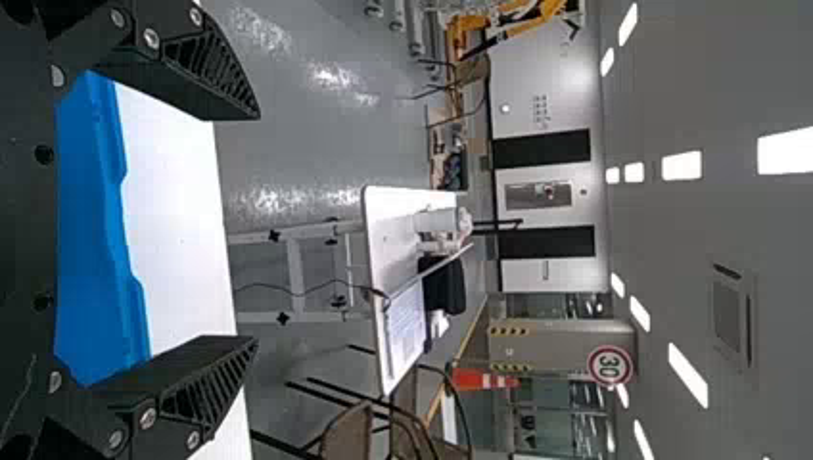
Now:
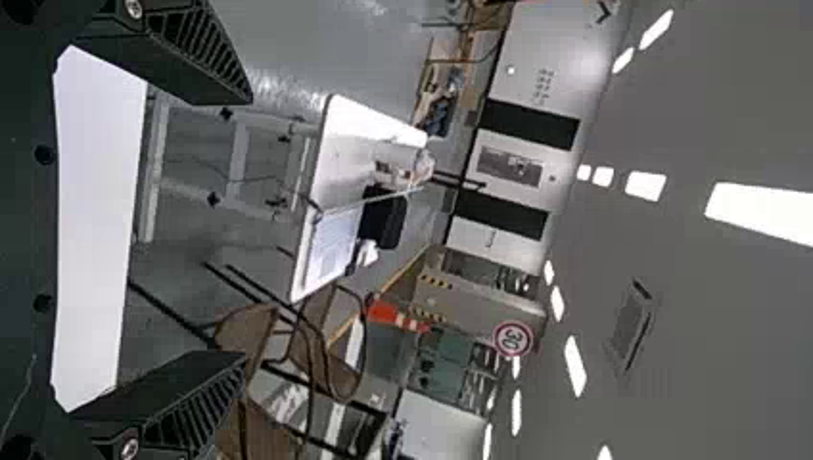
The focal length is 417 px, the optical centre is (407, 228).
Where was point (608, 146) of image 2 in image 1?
[629, 143]
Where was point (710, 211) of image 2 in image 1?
[763, 168]
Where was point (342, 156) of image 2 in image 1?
[389, 238]
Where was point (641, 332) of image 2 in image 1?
[746, 318]
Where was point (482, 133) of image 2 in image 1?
[499, 173]
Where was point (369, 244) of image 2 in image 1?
[437, 314]
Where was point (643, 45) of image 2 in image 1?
[621, 40]
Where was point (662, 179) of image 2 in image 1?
[697, 154]
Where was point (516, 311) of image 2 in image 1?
[600, 335]
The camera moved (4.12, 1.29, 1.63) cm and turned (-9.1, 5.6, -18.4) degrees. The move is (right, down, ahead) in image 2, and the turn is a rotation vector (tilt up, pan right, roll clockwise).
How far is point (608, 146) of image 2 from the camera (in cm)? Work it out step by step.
In image 1: (629, 143)
Lens distortion: small
Without the rotation = (629, 143) rotated by (9.1, -5.6, 18.4) degrees = (611, 147)
Disparity in x = 611 − 608 = 3 px, too small to triangulate
Depth ≈ 718.3 cm
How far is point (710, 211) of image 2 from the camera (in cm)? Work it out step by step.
In image 1: (763, 168)
Lens distortion: small
Without the rotation = (763, 168) rotated by (9.1, -5.6, 18.4) degrees = (713, 211)
Disparity in x = 713 − 710 = 3 px, too small to triangulate
Depth ≈ 312.3 cm
